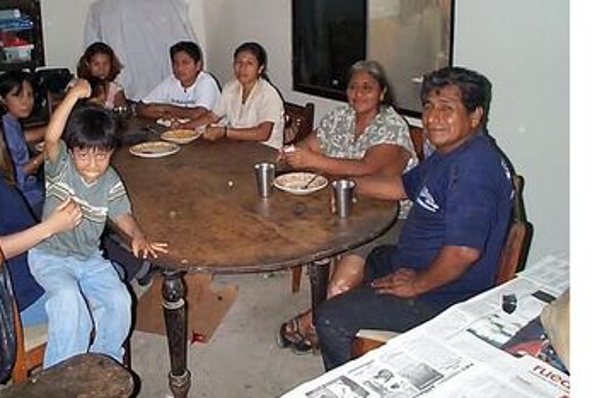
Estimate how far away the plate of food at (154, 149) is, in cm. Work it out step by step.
Edges: (129, 149), (179, 149)
Real size ≈ 22.9 cm
Apparent size = 179 - 129 = 50 px
Focal length ≈ 600 px
Distance from the camera = focal length · real size / apparent size = 600 · 22.9 / 50 = 274.8 cm
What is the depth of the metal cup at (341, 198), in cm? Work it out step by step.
Edges: (343, 178), (343, 218)
Real size ≈ 12.7 cm
Apparent size = 218 - 178 = 40 px
Distance from the camera = focal length · real size / apparent size = 600 · 12.7 / 40 = 190.5 cm
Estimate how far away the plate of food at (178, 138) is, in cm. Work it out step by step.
Edges: (160, 136), (200, 136)
Real size ≈ 19.8 cm
Apparent size = 200 - 160 = 40 px
Distance from the camera = focal length · real size / apparent size = 600 · 19.8 / 40 = 297.0 cm
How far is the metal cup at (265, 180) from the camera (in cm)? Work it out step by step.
Edges: (262, 162), (268, 197)
Real size ≈ 12.7 cm
Apparent size = √((268 - 262)² + (197 - 162)²) = 36 px
Distance from the camera = focal length · real size / apparent size = 600 · 12.7 / 36 = 211.7 cm
